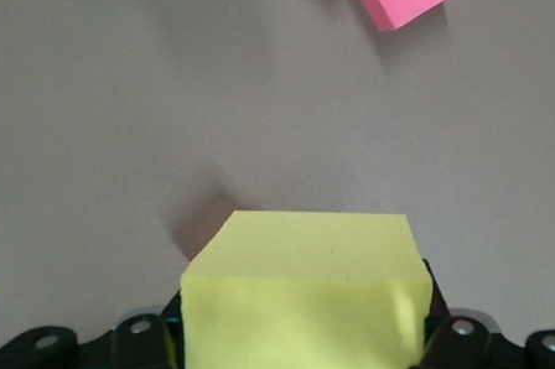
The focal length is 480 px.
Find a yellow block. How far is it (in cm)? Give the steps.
Location: (306, 303)
Endpoints: (182, 312), (428, 312)
Apparent size = 428 - 182 = 246 px
Physical size ≈ 5.9 cm
Distance from the camera = focal length × physical size / apparent size = 480 × 5.9 / 246 = 11.5 cm
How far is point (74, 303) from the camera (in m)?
0.39
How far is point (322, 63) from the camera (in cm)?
37.7
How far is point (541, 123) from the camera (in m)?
0.41
